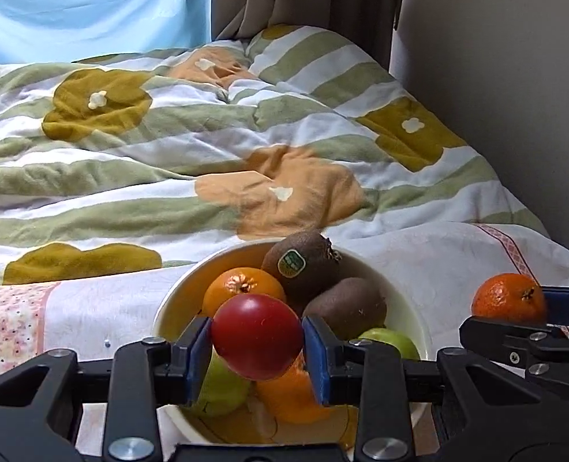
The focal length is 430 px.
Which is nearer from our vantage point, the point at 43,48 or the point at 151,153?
the point at 151,153

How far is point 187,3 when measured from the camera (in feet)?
4.175

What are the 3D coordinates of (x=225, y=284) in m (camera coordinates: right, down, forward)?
(-0.041, 0.037, 0.296)

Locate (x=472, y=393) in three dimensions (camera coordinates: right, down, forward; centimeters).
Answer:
(3.9, 3.3, 7.8)

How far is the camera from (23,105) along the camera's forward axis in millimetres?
844

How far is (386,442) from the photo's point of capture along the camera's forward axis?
6.5 cm

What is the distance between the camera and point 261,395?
261 mm

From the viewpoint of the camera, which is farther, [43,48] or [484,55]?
[43,48]

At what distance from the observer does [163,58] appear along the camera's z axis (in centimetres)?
111.8

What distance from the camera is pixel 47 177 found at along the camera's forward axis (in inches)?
27.31

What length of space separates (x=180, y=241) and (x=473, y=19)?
95.0 centimetres

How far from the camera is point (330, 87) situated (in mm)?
1019

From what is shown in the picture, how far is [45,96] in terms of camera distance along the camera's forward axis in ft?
2.838

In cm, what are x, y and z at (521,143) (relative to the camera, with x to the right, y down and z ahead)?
(58.7, -21.2, 93.2)

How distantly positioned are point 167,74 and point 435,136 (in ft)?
2.168

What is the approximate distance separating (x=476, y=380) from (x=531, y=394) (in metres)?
0.016

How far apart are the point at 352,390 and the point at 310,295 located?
0.717 ft

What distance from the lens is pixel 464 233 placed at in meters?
0.434

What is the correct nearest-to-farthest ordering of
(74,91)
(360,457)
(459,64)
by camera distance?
(360,457)
(74,91)
(459,64)

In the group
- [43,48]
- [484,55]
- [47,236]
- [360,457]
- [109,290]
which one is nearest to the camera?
[360,457]

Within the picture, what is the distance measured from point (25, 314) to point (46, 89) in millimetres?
783

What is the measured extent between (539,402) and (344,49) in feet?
3.587

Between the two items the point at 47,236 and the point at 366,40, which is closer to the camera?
the point at 47,236
